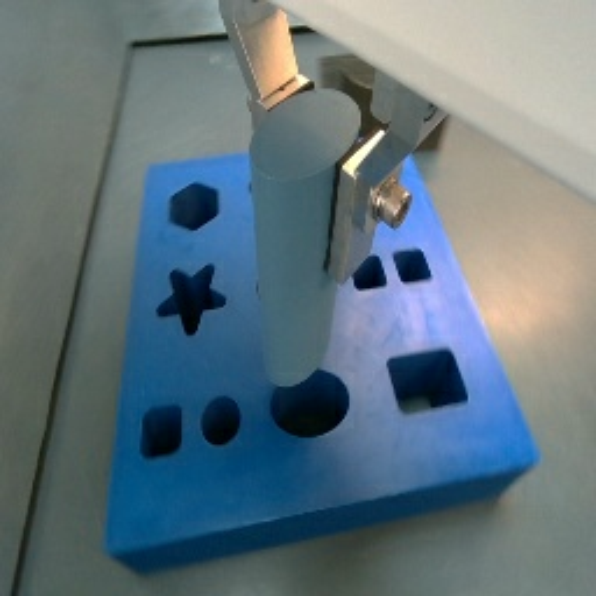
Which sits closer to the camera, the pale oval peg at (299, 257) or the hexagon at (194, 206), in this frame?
the pale oval peg
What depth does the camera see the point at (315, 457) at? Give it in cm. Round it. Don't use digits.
twenty centimetres
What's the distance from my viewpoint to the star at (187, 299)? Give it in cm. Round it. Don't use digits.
twenty-seven centimetres
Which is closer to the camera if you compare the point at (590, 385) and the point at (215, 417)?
the point at (215, 417)
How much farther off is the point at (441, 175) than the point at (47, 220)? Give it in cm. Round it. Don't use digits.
seven centimetres
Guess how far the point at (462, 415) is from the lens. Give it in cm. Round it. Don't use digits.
twenty-one centimetres
